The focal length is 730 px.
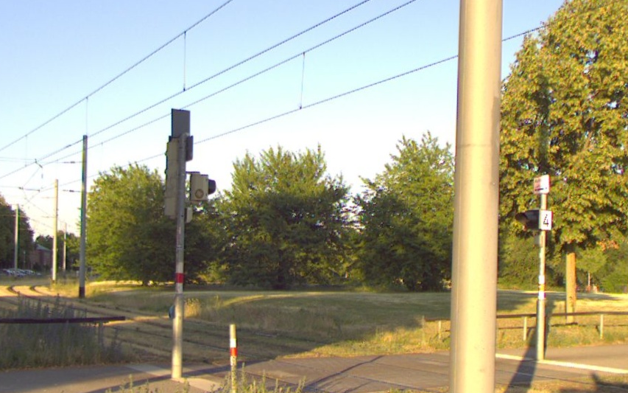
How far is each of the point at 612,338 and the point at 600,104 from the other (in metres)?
6.04

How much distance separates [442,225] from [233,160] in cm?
1594

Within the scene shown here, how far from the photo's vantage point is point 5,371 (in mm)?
10031

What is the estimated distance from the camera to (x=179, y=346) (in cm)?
1481

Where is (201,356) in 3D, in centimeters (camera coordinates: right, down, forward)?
(-212, 288, 1340)

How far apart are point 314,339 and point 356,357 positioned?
372cm

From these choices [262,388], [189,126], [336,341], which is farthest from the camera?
[336,341]

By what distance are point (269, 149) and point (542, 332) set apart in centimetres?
3230

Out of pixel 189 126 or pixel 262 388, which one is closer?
pixel 262 388

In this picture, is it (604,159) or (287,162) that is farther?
(287,162)

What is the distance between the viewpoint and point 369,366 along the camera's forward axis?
12607 mm

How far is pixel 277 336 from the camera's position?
60.0ft

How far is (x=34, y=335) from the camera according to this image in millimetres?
12073

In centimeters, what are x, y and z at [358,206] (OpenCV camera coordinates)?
(280, 70, 4775)

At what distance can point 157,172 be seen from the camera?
51.3 m

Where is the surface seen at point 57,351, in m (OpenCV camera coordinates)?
(-4.16, 2.39, 11.38)

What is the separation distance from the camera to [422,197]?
46.3 meters

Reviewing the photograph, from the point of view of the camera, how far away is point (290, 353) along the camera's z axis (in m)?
14.2

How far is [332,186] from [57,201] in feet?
84.6

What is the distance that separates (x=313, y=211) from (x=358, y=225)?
3.49m

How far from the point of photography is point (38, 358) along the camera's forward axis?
36.4 feet

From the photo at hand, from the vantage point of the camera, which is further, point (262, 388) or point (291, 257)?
point (291, 257)

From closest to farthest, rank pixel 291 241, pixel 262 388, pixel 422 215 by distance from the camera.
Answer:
1. pixel 262 388
2. pixel 422 215
3. pixel 291 241
